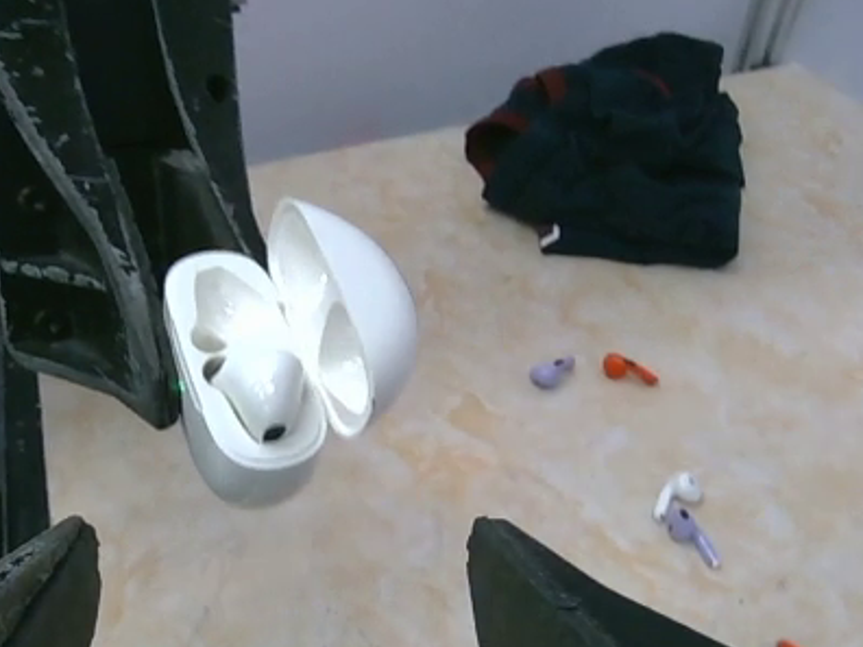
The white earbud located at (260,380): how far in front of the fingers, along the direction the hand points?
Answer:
Approximately 14 mm
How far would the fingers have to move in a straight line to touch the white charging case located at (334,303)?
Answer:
Approximately 41 mm
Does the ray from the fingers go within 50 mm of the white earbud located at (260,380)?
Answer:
Yes
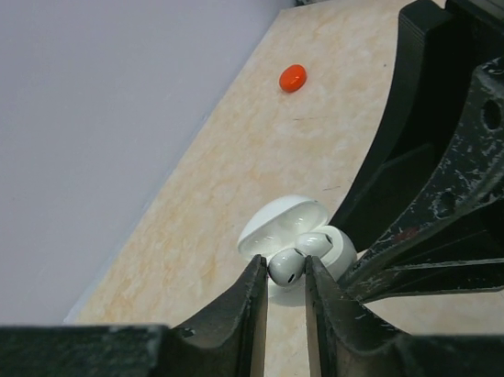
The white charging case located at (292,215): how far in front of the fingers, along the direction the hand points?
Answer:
Approximately 21 mm
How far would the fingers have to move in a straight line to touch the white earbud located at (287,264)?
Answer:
Approximately 2 mm
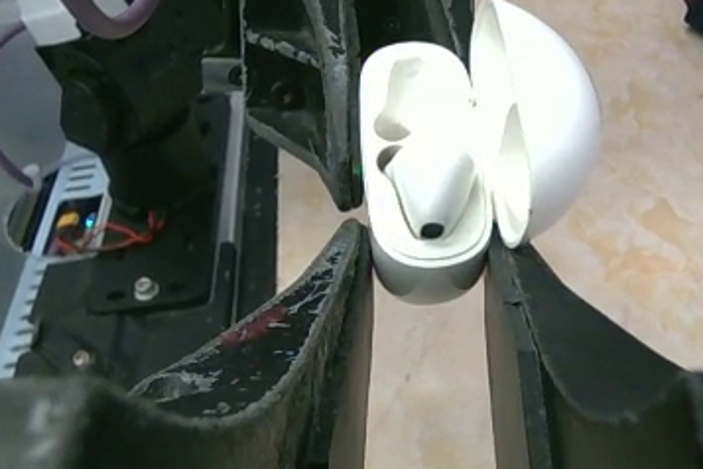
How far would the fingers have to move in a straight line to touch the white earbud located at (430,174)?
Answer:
Approximately 29 mm
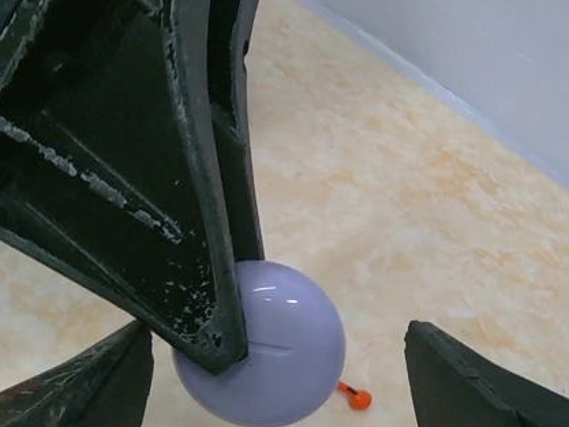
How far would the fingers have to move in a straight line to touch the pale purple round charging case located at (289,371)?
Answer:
Approximately 13 mm
